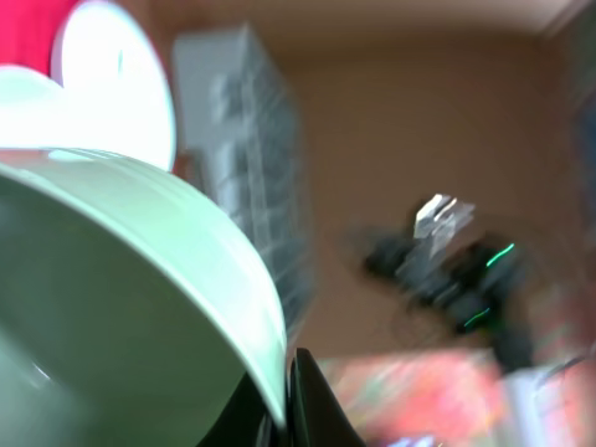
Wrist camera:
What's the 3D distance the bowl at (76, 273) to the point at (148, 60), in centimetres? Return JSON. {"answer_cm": 38}
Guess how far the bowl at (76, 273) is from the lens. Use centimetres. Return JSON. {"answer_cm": 13}
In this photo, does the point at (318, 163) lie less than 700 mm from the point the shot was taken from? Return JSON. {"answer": false}
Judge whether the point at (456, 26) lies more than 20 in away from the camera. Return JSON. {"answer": true}
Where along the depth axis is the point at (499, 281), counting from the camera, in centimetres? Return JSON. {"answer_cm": 51}
